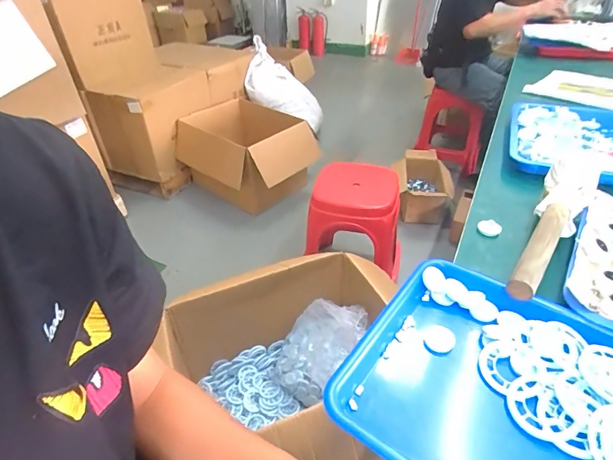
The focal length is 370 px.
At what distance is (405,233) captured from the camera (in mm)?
1795

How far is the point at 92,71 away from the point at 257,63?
1.011m

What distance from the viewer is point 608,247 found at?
1.538 feet

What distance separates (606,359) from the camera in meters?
0.366

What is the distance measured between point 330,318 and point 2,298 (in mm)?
722

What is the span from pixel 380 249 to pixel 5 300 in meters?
1.039

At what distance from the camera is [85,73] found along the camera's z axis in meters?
1.752

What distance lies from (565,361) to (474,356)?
0.084 metres

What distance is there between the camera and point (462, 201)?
1.581 meters

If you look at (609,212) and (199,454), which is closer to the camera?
(199,454)

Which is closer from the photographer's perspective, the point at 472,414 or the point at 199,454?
the point at 199,454

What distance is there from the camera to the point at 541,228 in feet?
1.586

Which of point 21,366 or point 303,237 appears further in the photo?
point 303,237

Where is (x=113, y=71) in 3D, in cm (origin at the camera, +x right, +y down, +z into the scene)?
(-94.1, -77.5, 182.6)

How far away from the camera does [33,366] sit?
21.1 centimetres

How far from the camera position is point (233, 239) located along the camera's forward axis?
1990mm

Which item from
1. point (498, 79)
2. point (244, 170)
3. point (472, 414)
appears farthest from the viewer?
point (498, 79)

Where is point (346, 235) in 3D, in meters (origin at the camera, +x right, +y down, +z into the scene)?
(0.169, 0.024, 1.592)

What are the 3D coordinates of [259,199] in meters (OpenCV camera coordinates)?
(-0.227, -0.147, 1.806)

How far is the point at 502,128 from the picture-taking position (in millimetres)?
860

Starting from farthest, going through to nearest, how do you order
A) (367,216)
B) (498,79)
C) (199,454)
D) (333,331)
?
1. (498,79)
2. (367,216)
3. (333,331)
4. (199,454)

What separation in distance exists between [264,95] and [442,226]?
1414 millimetres

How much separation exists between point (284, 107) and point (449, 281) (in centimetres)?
207.0
